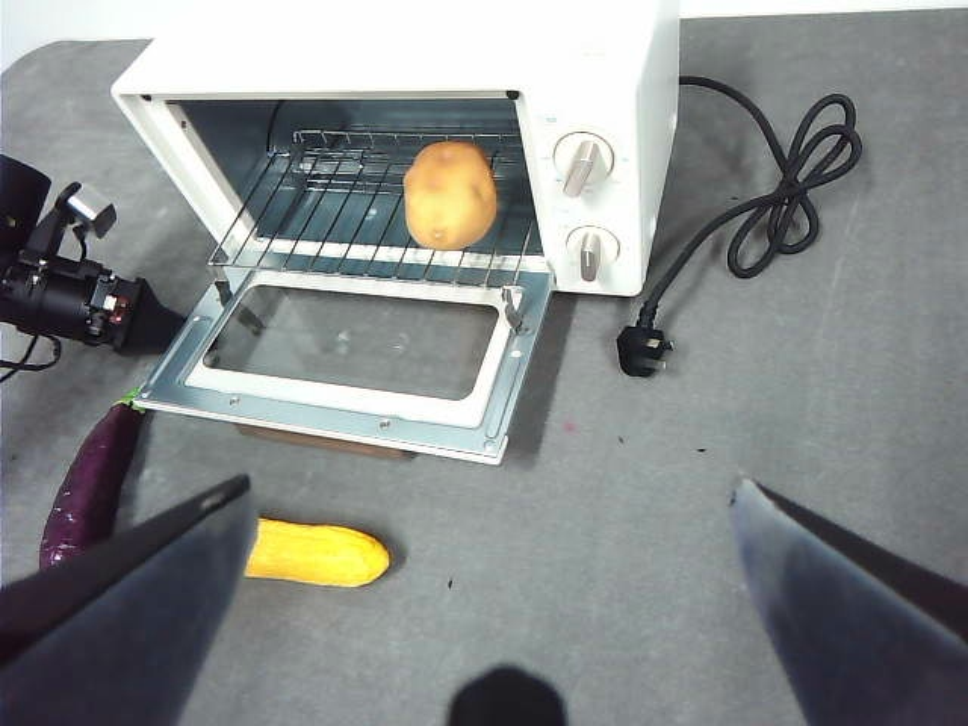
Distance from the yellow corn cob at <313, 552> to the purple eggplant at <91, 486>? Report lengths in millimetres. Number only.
187
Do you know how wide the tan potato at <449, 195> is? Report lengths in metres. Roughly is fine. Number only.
0.06
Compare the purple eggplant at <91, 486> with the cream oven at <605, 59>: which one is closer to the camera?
cream oven
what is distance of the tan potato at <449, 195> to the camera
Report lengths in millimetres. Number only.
445
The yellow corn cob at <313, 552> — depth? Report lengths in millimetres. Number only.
424
